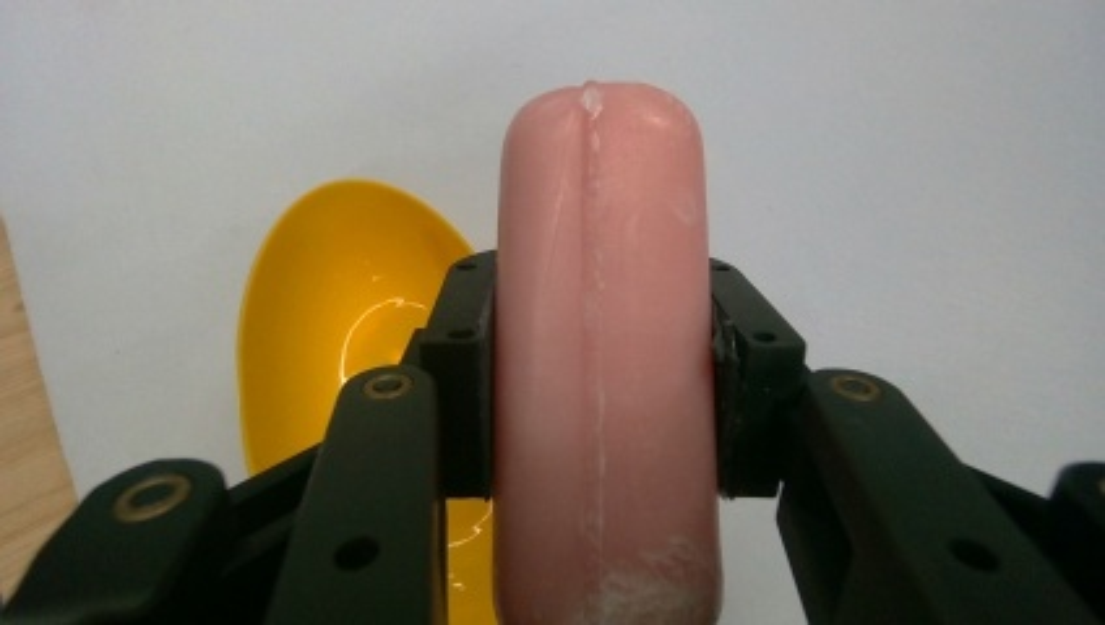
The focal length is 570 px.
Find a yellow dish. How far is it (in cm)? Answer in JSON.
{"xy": [358, 253], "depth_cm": 16.4}
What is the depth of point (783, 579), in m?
0.181
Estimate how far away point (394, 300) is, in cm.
17.2
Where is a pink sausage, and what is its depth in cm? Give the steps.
Pixel: (603, 373)
Opposite edges: (496, 354), (707, 354)
Size in pixels = 707 - 496 = 211 px
Actual size ≈ 3.2 cm
Distance = focal length * actual size / size in pixels = 570 * 3.2 / 211 = 8.6 cm
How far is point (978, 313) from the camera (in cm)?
21.3
